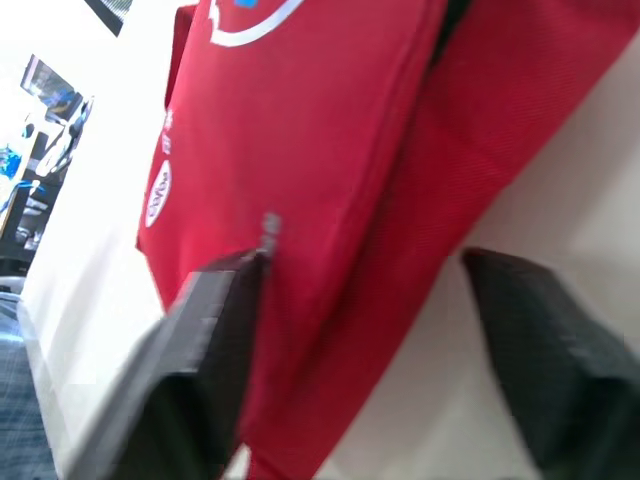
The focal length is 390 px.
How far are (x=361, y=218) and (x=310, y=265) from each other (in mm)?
16

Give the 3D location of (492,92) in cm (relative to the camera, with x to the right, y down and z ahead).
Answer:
(3.9, -3.4, 8.8)

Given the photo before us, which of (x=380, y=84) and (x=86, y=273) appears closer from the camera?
(x=380, y=84)

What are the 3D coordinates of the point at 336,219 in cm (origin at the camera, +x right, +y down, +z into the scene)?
(0.3, -0.4, 8.5)

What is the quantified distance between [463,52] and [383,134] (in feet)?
0.104

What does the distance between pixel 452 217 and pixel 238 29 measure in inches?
3.73

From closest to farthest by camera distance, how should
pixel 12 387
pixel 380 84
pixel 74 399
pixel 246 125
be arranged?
1. pixel 380 84
2. pixel 246 125
3. pixel 74 399
4. pixel 12 387

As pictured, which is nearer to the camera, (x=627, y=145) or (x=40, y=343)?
(x=627, y=145)

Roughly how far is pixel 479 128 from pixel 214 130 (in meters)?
0.087

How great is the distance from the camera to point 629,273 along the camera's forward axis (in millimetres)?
83

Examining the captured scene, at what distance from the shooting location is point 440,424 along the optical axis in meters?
0.100

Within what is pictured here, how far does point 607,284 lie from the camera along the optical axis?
0.278ft

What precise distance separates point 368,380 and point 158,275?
0.377ft

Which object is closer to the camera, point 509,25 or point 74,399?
point 509,25

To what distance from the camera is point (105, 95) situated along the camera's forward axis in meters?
0.508

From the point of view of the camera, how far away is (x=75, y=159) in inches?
21.17

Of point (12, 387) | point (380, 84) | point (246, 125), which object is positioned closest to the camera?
point (380, 84)

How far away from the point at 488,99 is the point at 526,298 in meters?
0.045

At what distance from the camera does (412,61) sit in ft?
0.257

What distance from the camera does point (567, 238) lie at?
92 mm

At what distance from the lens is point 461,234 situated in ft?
0.298

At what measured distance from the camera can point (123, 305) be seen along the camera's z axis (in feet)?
0.931

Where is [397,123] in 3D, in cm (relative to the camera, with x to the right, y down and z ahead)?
(1.6, -2.4, 8.0)
